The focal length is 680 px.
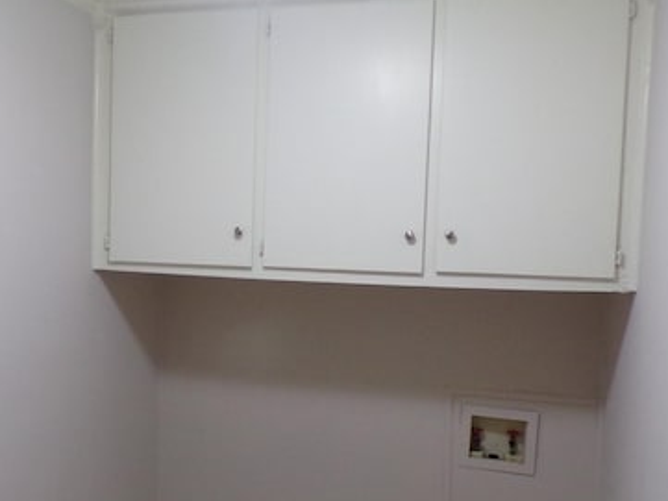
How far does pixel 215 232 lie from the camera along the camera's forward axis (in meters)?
2.24

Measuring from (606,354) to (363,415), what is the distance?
35.4 inches

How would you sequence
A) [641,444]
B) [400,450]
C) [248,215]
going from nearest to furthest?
[641,444] < [248,215] < [400,450]

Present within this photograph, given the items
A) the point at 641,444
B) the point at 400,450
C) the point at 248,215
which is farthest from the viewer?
the point at 400,450

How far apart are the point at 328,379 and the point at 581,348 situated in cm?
94

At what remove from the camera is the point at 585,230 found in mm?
2060

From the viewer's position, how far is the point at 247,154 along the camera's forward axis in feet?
7.26

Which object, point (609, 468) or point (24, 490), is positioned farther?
point (609, 468)

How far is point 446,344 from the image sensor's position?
8.63ft

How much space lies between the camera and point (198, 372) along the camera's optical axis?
279cm

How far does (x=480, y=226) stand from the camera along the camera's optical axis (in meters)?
2.10

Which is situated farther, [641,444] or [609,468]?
[609,468]

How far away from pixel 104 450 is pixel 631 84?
2.08 meters

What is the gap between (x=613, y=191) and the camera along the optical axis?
205cm

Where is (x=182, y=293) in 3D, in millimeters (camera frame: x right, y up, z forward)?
(-637, -179, 2794)

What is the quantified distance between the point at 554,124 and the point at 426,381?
108 centimetres

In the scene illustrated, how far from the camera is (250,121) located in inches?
86.9

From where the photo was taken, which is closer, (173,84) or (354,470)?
(173,84)

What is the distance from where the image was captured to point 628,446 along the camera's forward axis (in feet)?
6.74

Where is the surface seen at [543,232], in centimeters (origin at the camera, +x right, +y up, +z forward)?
(60, 5, 207)

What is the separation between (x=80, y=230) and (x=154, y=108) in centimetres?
48

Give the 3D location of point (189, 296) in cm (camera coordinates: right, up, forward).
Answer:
(-60, -19, 279)

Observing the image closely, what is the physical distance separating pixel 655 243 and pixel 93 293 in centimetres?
172
